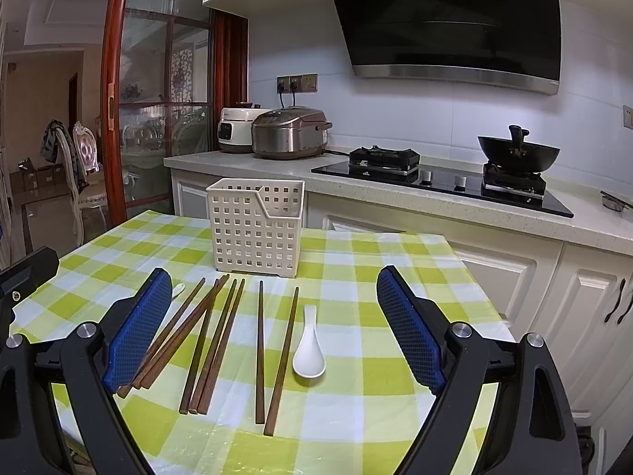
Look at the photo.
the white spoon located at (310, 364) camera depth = 0.262 meters
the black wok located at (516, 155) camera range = 0.572 meters
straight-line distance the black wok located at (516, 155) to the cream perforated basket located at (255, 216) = 0.717 meters
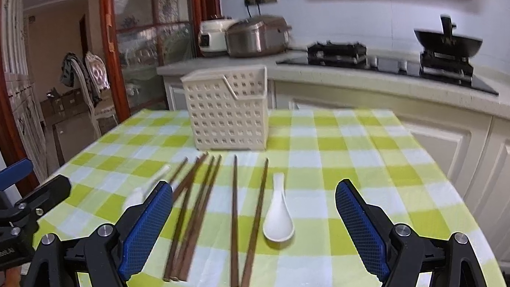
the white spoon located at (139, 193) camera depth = 0.299 meters
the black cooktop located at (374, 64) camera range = 0.632 meters
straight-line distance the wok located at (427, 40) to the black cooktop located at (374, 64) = 0.255 meters
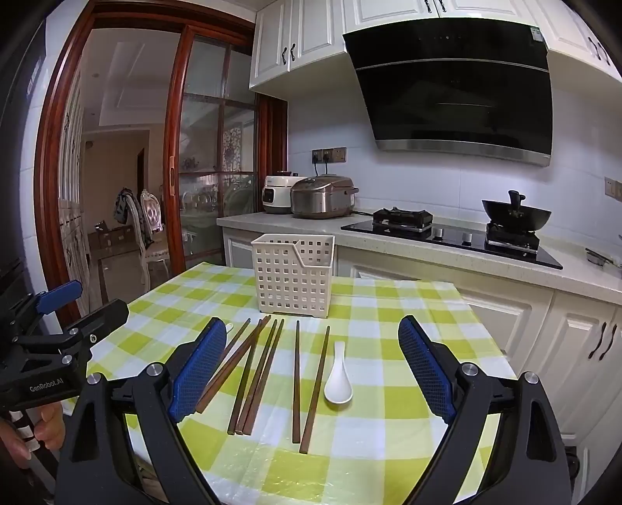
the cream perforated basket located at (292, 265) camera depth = 0.429 meters
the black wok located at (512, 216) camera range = 0.571 meters
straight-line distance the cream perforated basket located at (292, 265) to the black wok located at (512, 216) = 0.716 meters
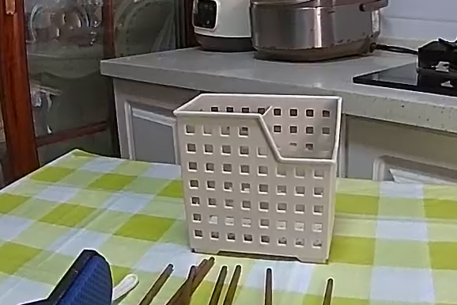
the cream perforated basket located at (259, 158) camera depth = 0.435 meters
